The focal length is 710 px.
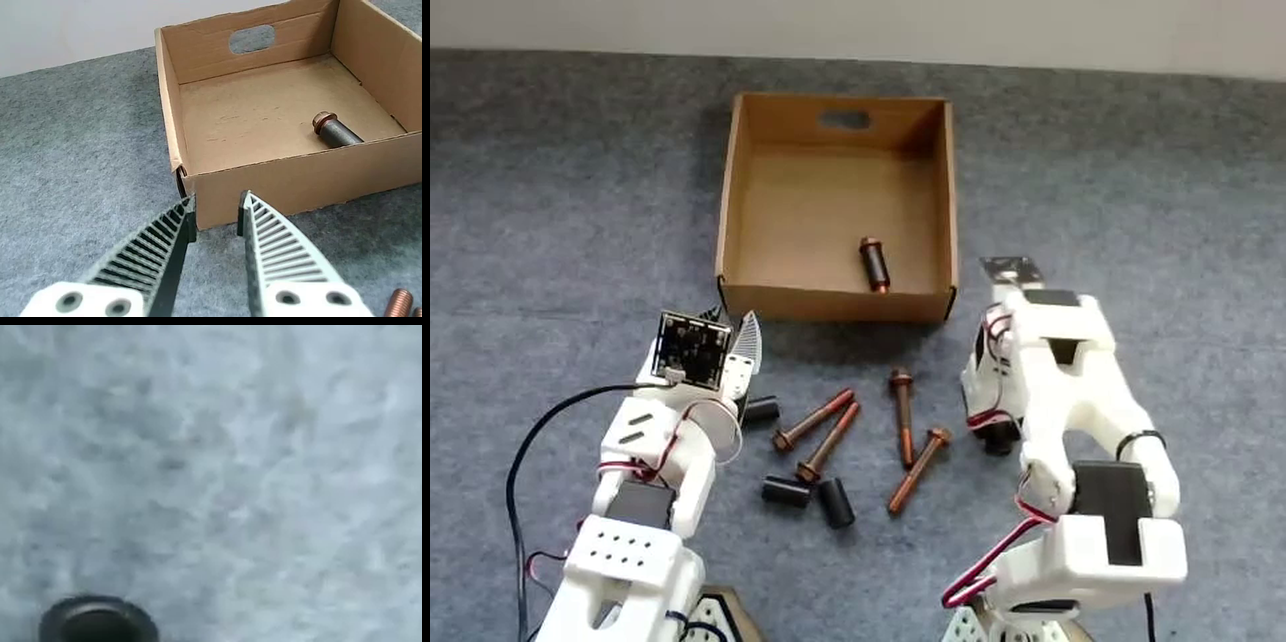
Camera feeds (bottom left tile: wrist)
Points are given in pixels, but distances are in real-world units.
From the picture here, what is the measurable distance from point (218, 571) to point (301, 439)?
0.079 ft

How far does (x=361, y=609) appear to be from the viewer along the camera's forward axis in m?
0.11

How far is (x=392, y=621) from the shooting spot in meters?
0.11

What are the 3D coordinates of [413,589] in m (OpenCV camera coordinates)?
(0.031, 0.016, 0.111)

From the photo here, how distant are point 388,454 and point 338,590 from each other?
2.3 centimetres

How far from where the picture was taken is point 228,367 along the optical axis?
0.301 feet

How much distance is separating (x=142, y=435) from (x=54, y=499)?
0.053 ft

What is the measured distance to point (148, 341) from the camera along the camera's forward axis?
0.09 m

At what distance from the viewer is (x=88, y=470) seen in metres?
0.10

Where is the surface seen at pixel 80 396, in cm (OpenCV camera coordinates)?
(-1.7, -1.1, 9.2)

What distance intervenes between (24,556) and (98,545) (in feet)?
0.04

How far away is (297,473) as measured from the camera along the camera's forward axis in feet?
0.33

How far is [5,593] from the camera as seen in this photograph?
107 millimetres

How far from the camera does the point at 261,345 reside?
3.57 inches

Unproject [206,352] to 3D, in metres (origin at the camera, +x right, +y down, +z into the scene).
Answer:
(-0.001, -0.016, 0.091)

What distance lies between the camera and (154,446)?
0.316 ft

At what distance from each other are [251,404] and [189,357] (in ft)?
0.03
